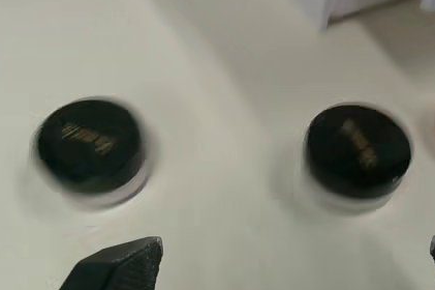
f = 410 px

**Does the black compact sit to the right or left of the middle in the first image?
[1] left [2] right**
[2] right

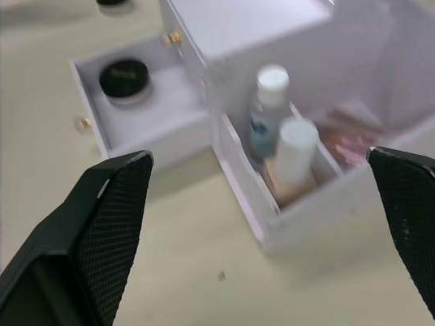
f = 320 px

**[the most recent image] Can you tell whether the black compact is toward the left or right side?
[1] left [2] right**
[1] left

